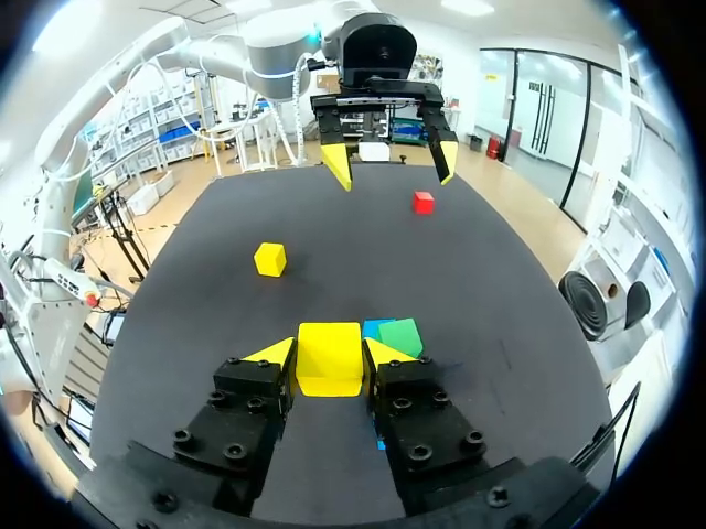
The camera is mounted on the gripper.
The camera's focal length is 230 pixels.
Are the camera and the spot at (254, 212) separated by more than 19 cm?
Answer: Yes
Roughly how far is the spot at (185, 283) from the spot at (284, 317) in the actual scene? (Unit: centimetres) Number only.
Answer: 16
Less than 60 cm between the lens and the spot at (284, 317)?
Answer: Yes
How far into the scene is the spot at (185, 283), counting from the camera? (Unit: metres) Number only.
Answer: 0.28
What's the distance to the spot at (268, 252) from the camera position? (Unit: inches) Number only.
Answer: 11
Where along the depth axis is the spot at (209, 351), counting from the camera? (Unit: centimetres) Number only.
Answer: 21
